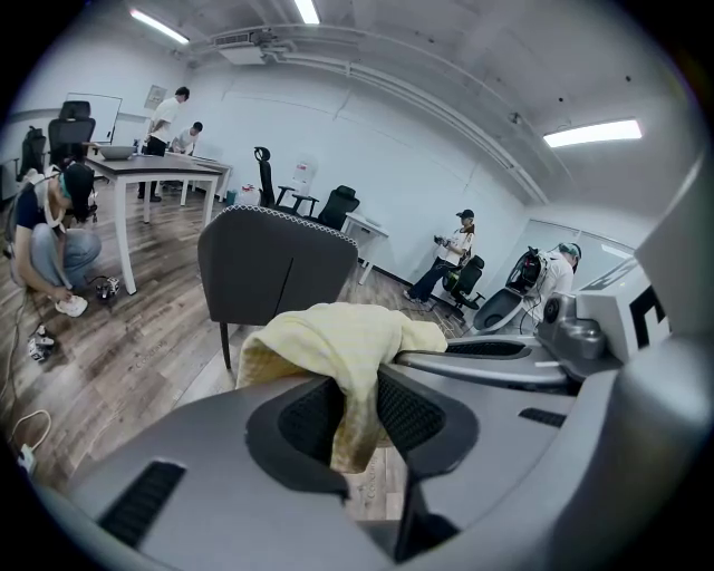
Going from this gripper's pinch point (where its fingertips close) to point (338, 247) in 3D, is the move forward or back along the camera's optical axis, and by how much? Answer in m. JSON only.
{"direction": "forward", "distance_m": 0.244}

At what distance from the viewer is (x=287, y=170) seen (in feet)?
7.641

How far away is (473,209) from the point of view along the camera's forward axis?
7.829 feet

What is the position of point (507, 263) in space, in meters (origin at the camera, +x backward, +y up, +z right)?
(-2.514, 0.405, 2.787)

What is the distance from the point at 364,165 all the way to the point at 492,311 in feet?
8.436

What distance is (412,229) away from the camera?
260.0 centimetres

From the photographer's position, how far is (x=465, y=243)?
6.412ft

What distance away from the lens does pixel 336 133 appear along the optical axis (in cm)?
210.0

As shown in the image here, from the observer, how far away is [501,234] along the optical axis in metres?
2.477

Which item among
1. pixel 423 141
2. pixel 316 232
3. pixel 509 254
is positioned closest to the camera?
pixel 316 232

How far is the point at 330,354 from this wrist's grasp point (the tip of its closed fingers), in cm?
4.2

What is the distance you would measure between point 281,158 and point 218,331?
9.265 ft

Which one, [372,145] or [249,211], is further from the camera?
[372,145]

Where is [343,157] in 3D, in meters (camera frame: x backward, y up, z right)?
(-2.254, 1.998, -0.223)

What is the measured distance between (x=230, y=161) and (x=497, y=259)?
5277mm

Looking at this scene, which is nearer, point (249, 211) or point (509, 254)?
point (249, 211)

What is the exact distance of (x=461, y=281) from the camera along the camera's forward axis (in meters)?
2.738

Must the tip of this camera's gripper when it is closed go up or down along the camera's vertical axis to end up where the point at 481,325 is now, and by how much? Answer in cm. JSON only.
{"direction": "down", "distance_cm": 25.7}

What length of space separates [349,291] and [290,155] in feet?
8.000

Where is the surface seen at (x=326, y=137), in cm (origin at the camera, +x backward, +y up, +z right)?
(-213.2, 234.0, -48.9)

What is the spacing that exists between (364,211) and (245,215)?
2.562 meters

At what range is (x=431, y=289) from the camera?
240.2cm

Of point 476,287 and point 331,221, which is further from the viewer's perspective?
point 476,287

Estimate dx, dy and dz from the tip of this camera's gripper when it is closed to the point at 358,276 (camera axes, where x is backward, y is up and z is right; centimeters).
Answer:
(-225.2, 18.7, 1.1)

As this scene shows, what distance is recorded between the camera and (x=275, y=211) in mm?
260

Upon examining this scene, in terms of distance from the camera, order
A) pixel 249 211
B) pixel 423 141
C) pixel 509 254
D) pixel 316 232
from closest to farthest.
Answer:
pixel 249 211
pixel 316 232
pixel 423 141
pixel 509 254

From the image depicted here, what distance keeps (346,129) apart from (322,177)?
2.866 feet
